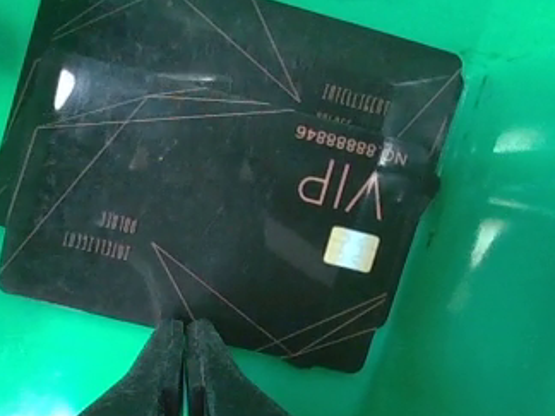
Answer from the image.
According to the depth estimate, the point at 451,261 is 6.0 inches from the camera.
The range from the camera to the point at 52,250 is 5.7 inches.
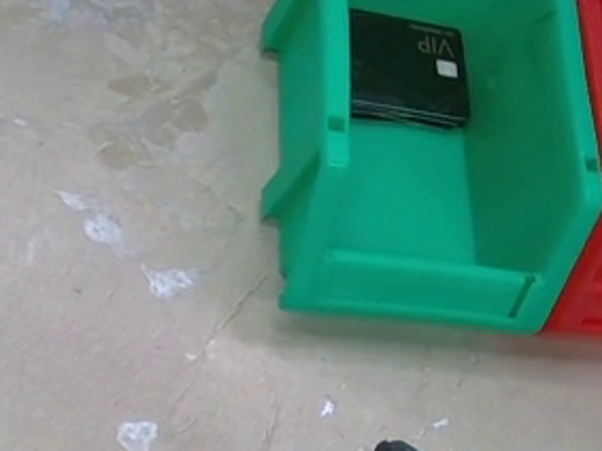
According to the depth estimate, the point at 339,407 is 14.1 inches from the camera.
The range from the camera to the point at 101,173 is 14.3 inches.
